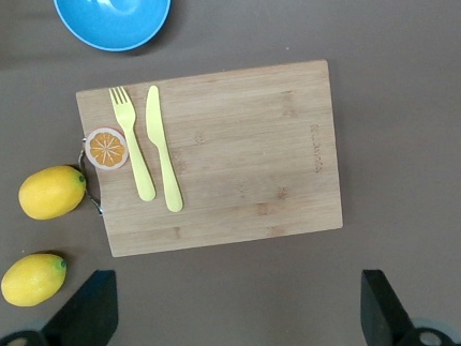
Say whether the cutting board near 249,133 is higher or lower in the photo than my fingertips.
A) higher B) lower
A)
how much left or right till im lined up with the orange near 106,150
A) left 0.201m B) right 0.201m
A)
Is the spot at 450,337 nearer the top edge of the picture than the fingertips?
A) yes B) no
B)
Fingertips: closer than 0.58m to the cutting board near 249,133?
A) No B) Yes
B)
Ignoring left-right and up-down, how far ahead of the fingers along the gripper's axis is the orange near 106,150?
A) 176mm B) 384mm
B)
